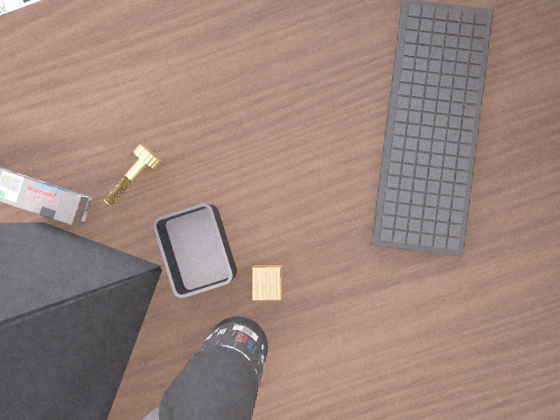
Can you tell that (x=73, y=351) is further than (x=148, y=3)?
No

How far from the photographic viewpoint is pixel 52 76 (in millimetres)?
687

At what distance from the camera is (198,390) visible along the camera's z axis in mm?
413

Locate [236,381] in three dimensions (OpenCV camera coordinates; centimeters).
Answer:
(-4.1, 16.3, 43.6)

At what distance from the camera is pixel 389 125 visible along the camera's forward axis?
650 millimetres

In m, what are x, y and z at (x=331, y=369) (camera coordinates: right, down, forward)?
(0.074, 0.232, 0.661)

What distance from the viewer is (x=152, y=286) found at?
0.655 meters

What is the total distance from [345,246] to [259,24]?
1.151 ft

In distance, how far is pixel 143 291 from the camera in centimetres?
61.6

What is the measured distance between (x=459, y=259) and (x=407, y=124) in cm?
20.9

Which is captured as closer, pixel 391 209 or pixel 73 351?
pixel 73 351

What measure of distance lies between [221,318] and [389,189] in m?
0.307

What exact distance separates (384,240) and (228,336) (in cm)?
25.4

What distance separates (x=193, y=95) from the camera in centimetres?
67.7

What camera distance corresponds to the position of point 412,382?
655 millimetres

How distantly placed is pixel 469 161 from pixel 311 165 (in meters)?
0.224

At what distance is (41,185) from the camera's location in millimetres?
648

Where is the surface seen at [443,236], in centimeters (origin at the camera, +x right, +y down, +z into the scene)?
(23.2, 3.8, 64.4)

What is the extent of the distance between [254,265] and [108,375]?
9.40 inches

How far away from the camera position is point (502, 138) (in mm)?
656
